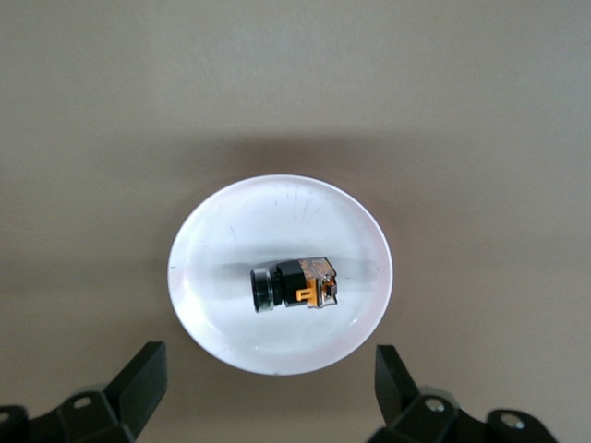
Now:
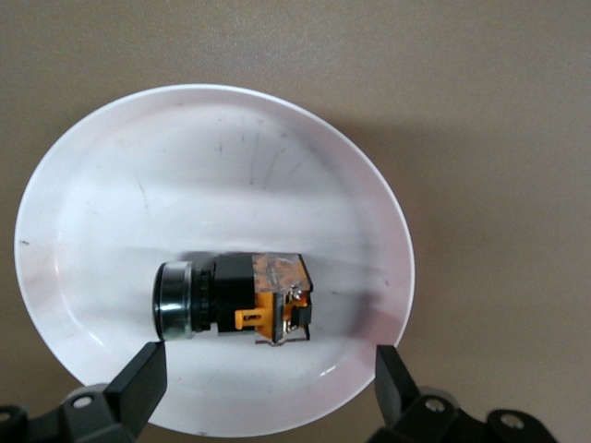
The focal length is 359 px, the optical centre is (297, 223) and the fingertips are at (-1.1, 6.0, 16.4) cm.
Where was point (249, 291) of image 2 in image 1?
[302, 279]
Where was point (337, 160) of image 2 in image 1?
[341, 203]
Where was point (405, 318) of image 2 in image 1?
[390, 286]
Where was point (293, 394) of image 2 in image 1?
[330, 340]
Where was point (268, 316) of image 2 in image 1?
[314, 292]
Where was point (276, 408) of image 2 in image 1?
[319, 352]
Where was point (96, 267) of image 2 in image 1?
[206, 276]
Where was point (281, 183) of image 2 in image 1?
[311, 218]
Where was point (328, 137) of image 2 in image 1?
[335, 193]
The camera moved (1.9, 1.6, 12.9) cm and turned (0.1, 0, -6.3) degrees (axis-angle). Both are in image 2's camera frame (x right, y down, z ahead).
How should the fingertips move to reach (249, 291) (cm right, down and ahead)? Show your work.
Same point in image 1: (302, 279)
Lens distortion: small
With the camera's turn undone = (302, 279) rotated by (-0.1, 0, 6.3) degrees = (296, 280)
Shift in x = 296 - 249 = 47 px
Pixels from centre = 296 - 297 = -1 px
Depth = (focal length * move right - pixels from centre * move ahead) / shift = (359 * 1.9 - (-1) * 12.9) / 47 = (682.1 - (-12.9)) / 47 = 695 / 47 = 14.8 cm
Right of the camera = (x - centre x) * depth / focal length = (249 - 297) * 14.8 / 359 = -2.0 cm
Down from the camera = (y - centre y) * depth / focal length = (291 - 223) * 14.8 / 359 = 2.8 cm
Offset = (right, down, depth) - fingertips = (-2.0, 2.8, 14.8) - (-1.1, 6.0, 16.4) = (-0.9, -3.2, -1.6) cm
Would closing now pinch that exact spot? no
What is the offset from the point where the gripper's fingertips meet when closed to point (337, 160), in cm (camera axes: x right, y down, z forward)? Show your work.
Same point in image 1: (341, 203)
Lens distortion: small
With the camera's turn undone = (341, 203) rotated by (-0.1, 0, 6.3) degrees = (343, 209)
Shift in y = 209 - 160 = 49 px
Pixels from centre = 209 - 223 = -14 px
Depth = (focal length * move down - pixels from centre * move ahead) / shift = (359 * 1.6 - (-14) * 12.9) / 49 = (574.4 - (-180.6)) / 49 = 755 / 49 = 15.4 cm
Right of the camera = (x - centre x) * depth / focal length = (337 - 297) * 15.4 / 359 = 1.7 cm
Down from the camera = (y - centre y) * depth / focal length = (160 - 223) * 15.4 / 359 = -2.7 cm
Offset = (right, down, depth) - fingertips = (1.7, -2.7, 15.4) - (-1.1, 6.0, 16.4) = (2.8, -8.7, -1.0) cm
Would closing now pinch that exact spot? no
